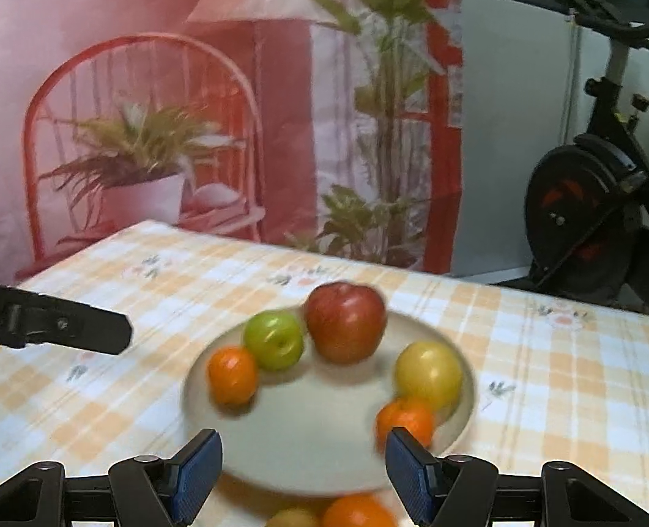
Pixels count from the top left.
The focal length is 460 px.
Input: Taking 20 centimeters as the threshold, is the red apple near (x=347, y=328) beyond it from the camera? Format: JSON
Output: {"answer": true}
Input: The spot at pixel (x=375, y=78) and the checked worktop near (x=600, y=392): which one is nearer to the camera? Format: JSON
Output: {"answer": "checked worktop near (x=600, y=392)"}
